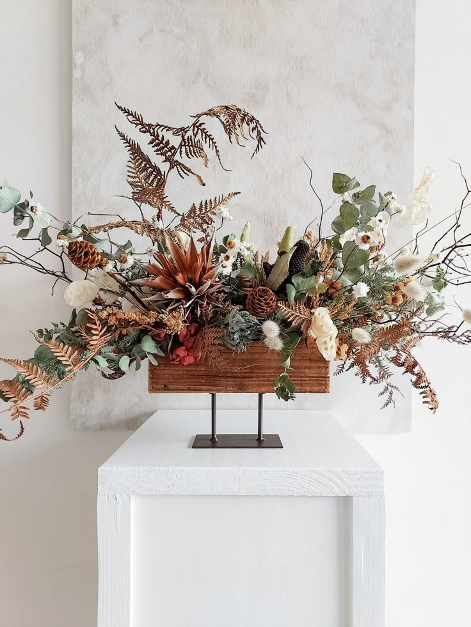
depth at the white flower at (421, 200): 45.4 in
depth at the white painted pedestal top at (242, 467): 42.4 in
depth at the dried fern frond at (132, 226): 44.8 in
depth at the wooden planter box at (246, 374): 44.5 in
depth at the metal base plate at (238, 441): 47.5 in
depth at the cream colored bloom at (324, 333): 40.5 in
